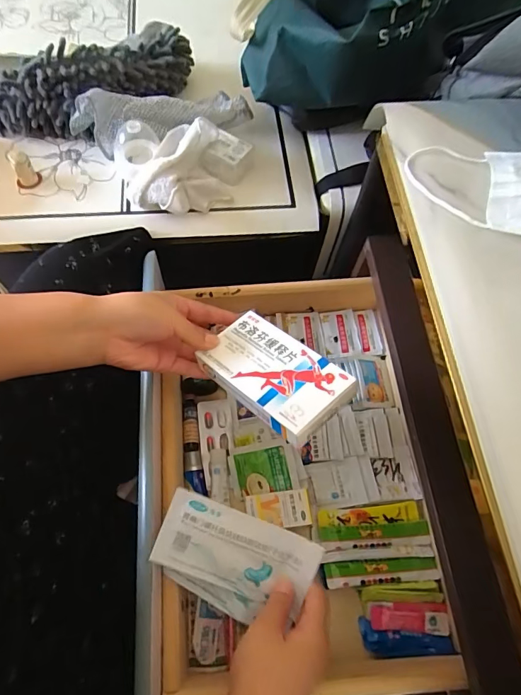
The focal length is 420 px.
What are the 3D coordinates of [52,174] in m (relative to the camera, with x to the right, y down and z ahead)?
(-0.260, -0.212, 0.524)

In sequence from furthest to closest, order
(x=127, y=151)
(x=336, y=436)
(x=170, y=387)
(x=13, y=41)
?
(x=13, y=41) > (x=127, y=151) > (x=336, y=436) > (x=170, y=387)

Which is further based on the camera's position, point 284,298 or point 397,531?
point 284,298

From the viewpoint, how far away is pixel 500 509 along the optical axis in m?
0.325

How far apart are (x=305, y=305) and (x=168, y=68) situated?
346 mm

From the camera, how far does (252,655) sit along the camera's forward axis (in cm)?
28.0

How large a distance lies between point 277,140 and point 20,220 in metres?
0.339

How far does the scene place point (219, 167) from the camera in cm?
52.9

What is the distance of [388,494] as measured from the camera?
0.452m

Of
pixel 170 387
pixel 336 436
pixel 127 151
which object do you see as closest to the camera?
pixel 170 387

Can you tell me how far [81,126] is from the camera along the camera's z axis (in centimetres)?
51.1

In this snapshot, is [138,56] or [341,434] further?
[138,56]

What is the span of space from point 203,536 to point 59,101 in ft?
1.758

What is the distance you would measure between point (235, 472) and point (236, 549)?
132mm

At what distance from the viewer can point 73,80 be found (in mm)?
519

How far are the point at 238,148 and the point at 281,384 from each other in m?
0.326

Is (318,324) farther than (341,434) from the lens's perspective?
Yes

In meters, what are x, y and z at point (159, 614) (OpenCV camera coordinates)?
(-0.088, 0.235, 0.344)

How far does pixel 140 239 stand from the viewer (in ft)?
1.583

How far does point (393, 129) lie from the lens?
399 mm

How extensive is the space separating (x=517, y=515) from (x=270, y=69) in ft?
1.620

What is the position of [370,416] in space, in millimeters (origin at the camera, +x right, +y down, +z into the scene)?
(129, 84, 497)

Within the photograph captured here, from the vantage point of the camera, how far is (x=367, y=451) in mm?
473
